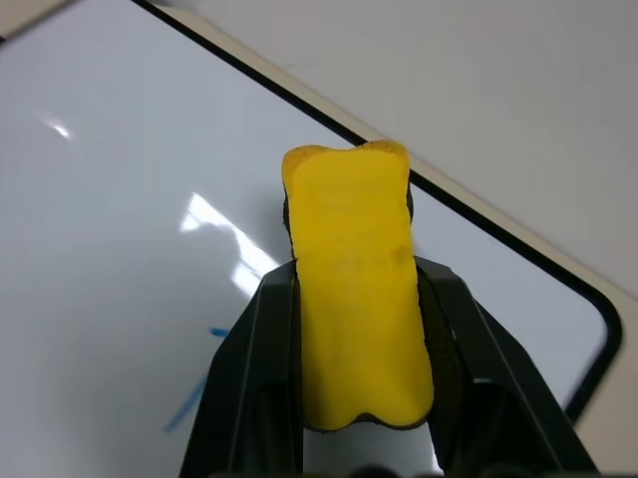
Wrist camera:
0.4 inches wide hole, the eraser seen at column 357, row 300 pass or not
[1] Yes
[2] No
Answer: [2] No
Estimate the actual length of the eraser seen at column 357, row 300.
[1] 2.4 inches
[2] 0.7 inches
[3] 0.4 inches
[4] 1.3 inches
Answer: [1] 2.4 inches
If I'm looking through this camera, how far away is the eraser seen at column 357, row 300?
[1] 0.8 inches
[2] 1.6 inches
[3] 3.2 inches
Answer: [3] 3.2 inches
